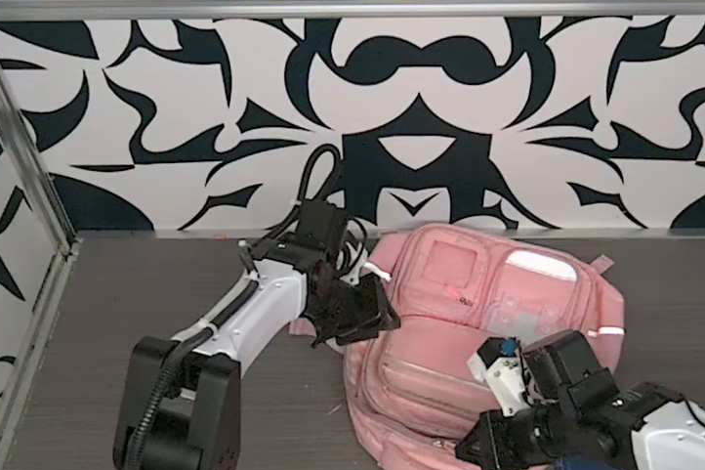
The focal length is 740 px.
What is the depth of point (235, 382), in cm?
62.0
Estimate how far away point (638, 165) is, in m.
1.205
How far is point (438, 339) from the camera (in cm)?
102.6
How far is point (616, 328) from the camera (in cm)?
107.6
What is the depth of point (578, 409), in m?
0.704
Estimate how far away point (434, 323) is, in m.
1.065
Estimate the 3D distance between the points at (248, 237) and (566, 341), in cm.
68.8
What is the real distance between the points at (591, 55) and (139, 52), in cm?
63.2
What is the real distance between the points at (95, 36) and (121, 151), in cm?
19.3
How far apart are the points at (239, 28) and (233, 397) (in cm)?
59.7
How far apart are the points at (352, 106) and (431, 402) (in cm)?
45.9
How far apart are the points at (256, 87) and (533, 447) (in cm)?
65.6
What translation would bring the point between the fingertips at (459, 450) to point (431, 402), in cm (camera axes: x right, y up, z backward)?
-2.8, 4.8, -8.4
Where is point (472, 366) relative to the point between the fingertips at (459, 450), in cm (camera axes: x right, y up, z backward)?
1.1, 10.2, 3.0
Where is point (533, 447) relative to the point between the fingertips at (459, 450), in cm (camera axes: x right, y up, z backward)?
6.5, 2.5, 11.0
